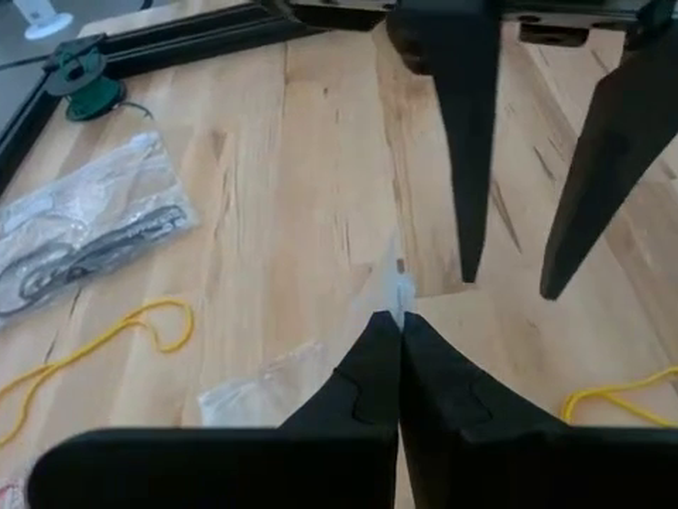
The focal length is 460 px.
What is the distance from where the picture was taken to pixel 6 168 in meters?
0.45

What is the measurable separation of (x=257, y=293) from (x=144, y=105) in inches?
11.71

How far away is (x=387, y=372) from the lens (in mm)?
74

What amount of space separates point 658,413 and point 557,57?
305 mm

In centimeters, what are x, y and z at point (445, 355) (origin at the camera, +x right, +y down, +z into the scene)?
(1.9, 1.8, 8.1)

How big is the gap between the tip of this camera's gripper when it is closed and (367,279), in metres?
0.17

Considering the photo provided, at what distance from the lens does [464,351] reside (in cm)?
24.0

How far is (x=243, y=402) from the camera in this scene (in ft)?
0.82

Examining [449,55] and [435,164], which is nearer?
[449,55]

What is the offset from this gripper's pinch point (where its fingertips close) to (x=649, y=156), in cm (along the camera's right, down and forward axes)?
(6.8, -4.6, 0.9)

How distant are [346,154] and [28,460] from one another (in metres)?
0.28

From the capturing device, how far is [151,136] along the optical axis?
0.44m

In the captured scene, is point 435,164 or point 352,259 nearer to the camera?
point 352,259

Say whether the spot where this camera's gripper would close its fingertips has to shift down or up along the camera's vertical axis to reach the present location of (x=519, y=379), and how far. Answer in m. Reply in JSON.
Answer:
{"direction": "down", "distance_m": 0.043}

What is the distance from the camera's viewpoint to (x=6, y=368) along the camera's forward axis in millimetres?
302

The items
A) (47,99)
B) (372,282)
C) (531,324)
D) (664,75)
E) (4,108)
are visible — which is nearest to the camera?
(664,75)

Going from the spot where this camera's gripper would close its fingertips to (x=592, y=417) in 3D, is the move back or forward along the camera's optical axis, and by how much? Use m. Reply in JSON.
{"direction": "forward", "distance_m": 0.097}

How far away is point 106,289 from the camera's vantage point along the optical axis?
327 mm

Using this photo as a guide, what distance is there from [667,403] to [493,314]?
8.8cm

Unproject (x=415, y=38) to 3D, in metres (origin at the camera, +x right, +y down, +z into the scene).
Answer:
(0.020, -0.056, 0.119)

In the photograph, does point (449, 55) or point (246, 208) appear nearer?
point (449, 55)

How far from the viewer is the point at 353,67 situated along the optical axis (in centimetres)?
43.9

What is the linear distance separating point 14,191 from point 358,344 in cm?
46.7

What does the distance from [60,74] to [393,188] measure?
0.40 m

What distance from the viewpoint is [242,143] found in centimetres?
40.1

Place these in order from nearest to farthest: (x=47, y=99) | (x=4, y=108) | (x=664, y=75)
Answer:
1. (x=664, y=75)
2. (x=47, y=99)
3. (x=4, y=108)

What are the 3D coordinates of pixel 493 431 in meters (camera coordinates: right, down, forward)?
(0.019, 0.022, 0.055)
